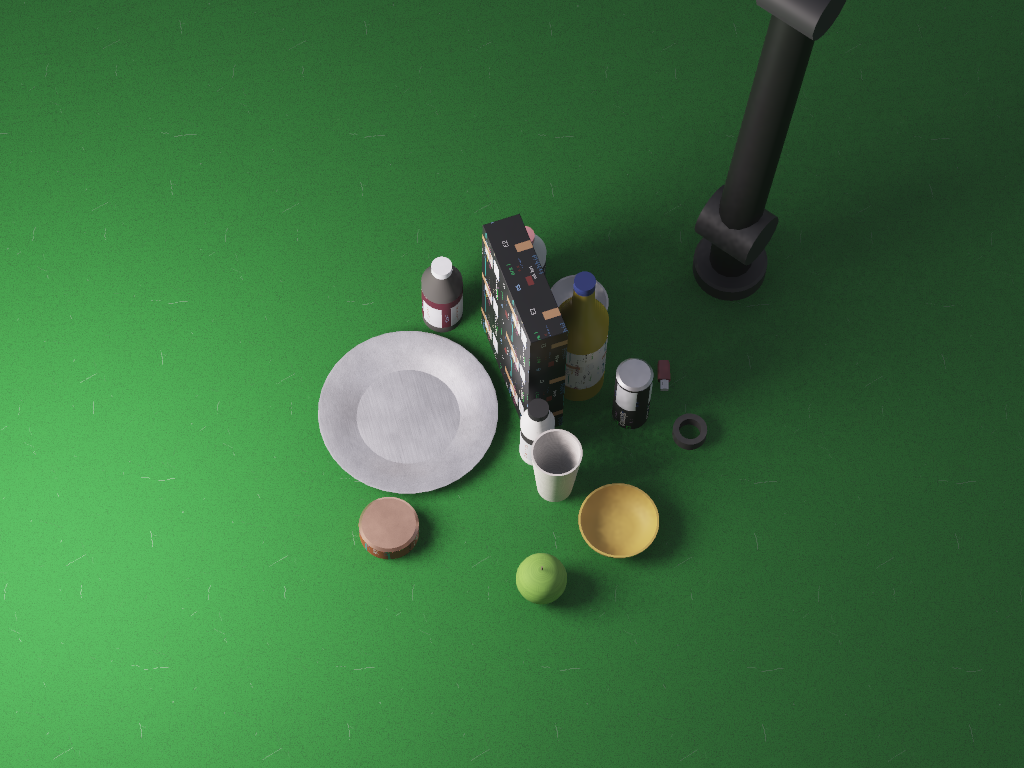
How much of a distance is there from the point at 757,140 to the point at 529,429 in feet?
1.690

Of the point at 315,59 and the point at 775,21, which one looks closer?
the point at 775,21

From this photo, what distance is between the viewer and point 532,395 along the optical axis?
4110 mm

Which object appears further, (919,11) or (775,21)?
(919,11)

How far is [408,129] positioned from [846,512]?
895mm

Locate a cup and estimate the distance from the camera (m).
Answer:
(556, 463), 4.183 m

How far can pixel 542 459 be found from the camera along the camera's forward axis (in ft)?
13.645

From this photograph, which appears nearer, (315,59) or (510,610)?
(510,610)

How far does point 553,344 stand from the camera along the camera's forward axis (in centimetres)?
398.7

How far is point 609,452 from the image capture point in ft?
13.840

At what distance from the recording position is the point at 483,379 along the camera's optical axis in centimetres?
424.5

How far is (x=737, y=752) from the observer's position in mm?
4023

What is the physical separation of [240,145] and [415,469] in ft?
1.985

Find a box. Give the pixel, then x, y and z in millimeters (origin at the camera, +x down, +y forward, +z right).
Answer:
(522, 317), at (-90, 3976, 14)

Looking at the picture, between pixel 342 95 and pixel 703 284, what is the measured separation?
63.6 cm

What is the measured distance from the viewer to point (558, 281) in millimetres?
4316

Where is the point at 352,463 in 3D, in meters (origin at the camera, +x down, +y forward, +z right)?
(0.114, 4.187, -0.228)

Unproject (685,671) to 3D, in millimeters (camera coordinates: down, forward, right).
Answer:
(400, 4074, 241)

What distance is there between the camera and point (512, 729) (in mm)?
4033
